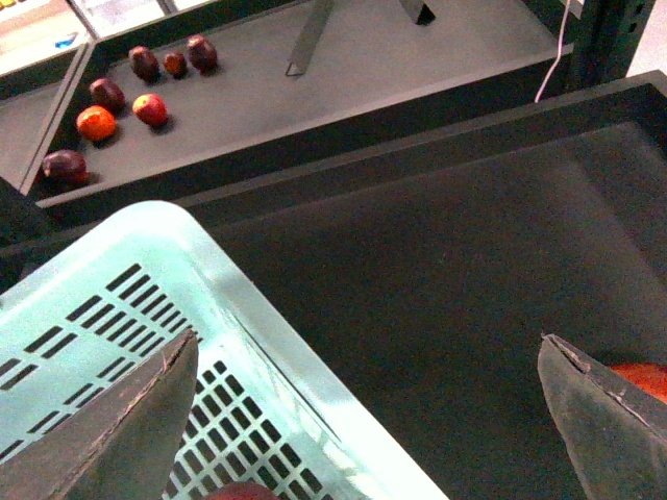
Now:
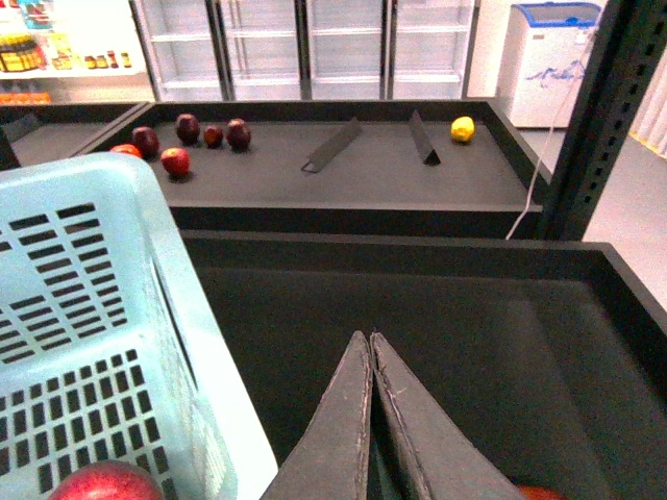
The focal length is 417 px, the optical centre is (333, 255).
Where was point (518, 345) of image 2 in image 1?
[578, 216]
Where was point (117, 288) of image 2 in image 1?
[185, 319]
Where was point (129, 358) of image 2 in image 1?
[220, 371]
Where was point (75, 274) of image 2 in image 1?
[144, 327]
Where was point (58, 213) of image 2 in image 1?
[108, 287]
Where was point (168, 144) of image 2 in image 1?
[131, 89]
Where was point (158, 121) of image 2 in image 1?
[108, 62]
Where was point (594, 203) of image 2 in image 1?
[641, 30]
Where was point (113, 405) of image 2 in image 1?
[225, 420]
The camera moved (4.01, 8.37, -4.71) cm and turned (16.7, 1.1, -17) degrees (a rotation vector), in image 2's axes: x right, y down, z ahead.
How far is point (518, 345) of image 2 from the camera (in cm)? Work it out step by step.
Match in image 1: (578, 216)
Lens distortion: small
Without the rotation = (578, 216) rotated by (-16.7, -1.1, 17) degrees = (560, 412)
Parallax in y = 412 - 345 = 67 px
Pixels from centre = 412 - 255 = 157 px
Depth = (focal length · move down - pixels from centre · move ahead) / parallax = (417 · 8.37 - 157 · (-4.71)) / 67 = (3490.29 - (-739.47)) / 67 = 4229.76 / 67 = 63.1 cm
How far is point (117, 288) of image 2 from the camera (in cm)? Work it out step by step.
Match in image 1: (185, 319)
Lens distortion: small
Without the rotation = (185, 319) rotated by (-16.7, -1.1, 17) degrees = (132, 398)
Parallax in y = 398 - 288 = 110 px
Pixels from centre = 398 - 255 = 143 px
Depth = (focal length · move down - pixels from centre · move ahead) / parallax = (417 · 8.37 - 143 · (-4.71)) / 110 = (3490.29 - (-673.53)) / 110 = 4163.82 / 110 = 37.9 cm
